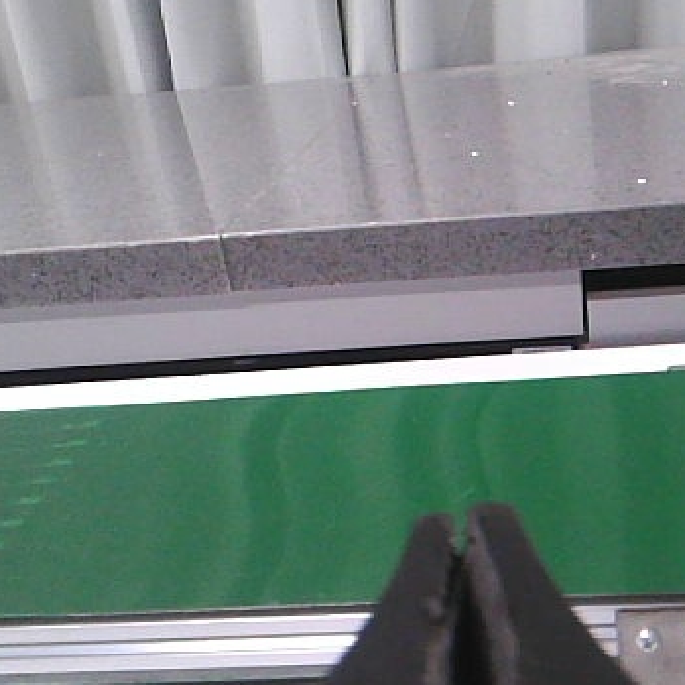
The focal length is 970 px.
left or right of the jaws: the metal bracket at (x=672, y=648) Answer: right
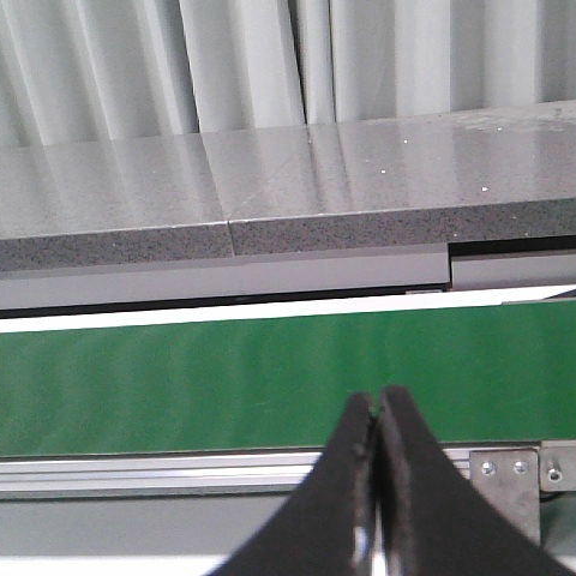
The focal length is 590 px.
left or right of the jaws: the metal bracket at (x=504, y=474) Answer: right
